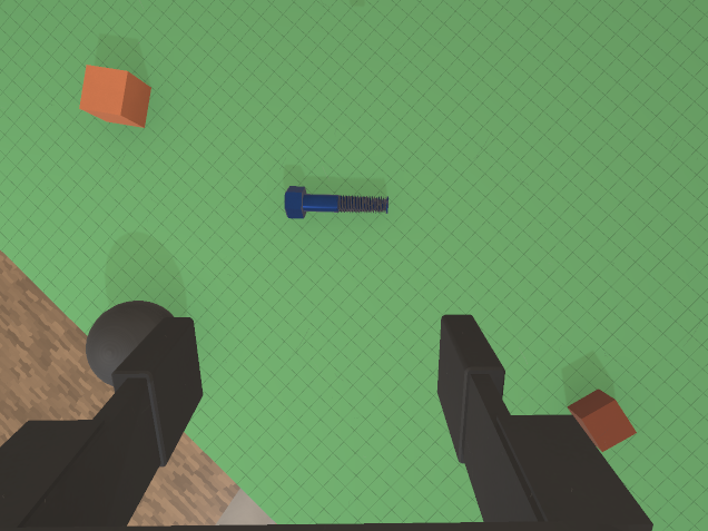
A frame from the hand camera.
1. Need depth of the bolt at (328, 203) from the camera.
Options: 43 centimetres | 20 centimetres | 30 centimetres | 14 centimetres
30 centimetres
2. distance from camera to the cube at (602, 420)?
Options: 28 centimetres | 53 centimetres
28 centimetres
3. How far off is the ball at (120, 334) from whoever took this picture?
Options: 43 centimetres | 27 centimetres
27 centimetres
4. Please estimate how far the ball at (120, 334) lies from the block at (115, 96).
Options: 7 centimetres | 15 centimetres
15 centimetres
